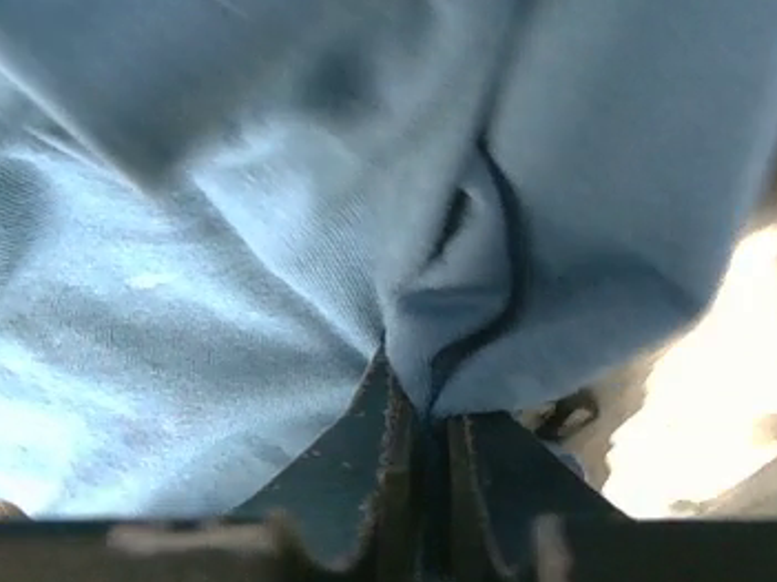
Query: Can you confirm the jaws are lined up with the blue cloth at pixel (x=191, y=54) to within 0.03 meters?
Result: no
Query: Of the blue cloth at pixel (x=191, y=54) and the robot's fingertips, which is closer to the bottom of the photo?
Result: the robot's fingertips
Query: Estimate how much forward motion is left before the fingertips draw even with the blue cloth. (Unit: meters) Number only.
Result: 0.006
